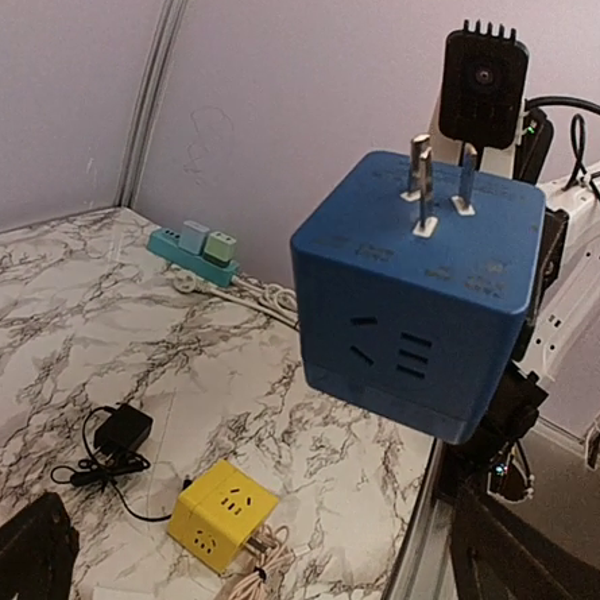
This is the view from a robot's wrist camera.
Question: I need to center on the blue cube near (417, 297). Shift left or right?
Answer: right

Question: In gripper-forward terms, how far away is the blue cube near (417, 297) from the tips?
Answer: roughly 2.5 cm

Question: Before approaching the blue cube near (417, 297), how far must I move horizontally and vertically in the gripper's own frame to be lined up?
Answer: 3.5 cm to the right and 4.4 cm up

